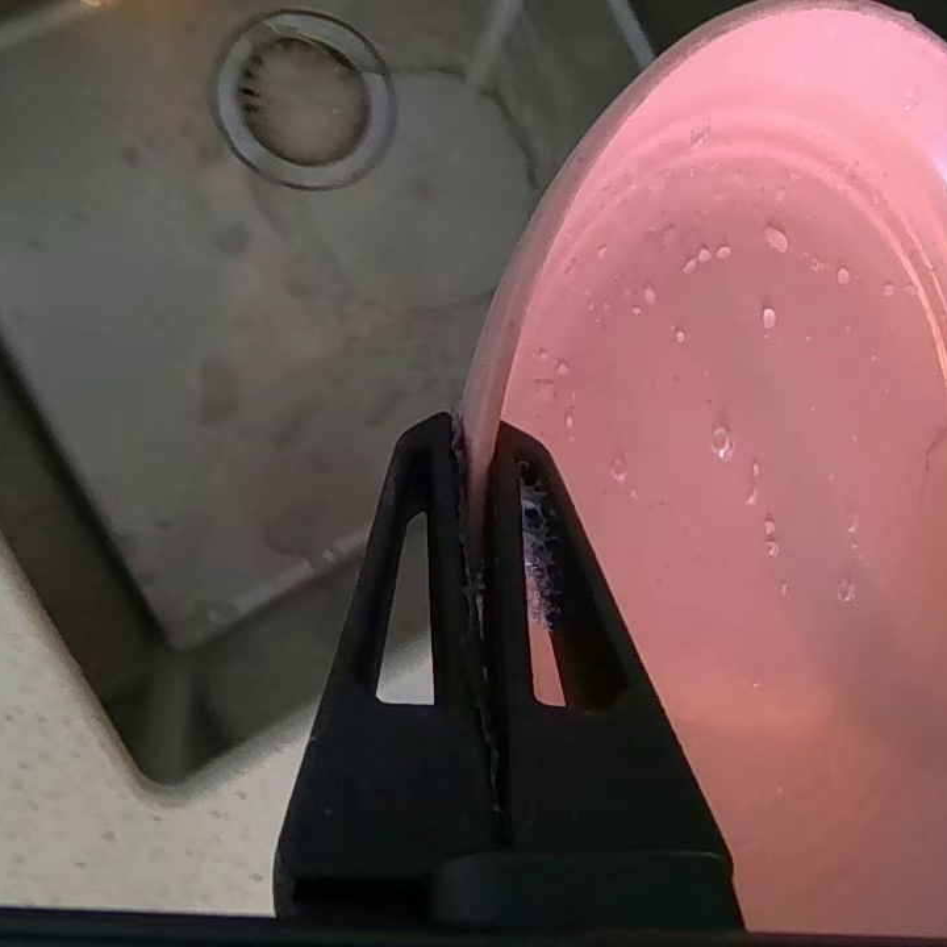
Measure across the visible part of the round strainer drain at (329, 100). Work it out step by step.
True size ≈ 11.2 cm
Edges: (215, 100), (392, 100)
Size in pixels = 392 - 215 = 177 px
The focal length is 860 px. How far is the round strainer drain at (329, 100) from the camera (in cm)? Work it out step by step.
Distance from the camera = focal length · true size / size in pixels = 860 · 11.2 / 177 = 54.4 cm
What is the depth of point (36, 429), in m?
0.479
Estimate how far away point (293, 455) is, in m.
0.521
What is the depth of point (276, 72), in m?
0.526
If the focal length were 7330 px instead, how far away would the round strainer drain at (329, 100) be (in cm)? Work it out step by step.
Distance from the camera = focal length · true size / size in pixels = 7330 · 11.2 / 177 = 463.8 cm
